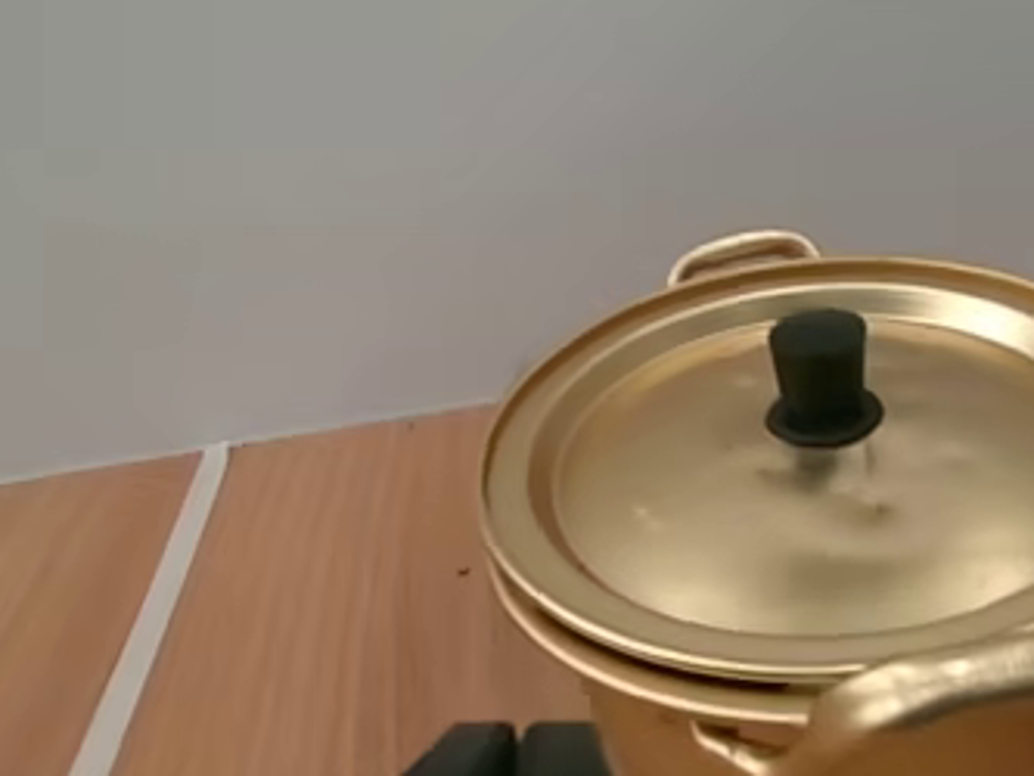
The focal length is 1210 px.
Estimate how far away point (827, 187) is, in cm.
46.2
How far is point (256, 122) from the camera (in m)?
0.43
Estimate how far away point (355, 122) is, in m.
0.43
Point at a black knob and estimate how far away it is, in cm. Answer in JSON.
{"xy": [821, 411], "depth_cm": 27.3}
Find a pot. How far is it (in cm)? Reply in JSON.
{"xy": [849, 634], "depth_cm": 23.4}
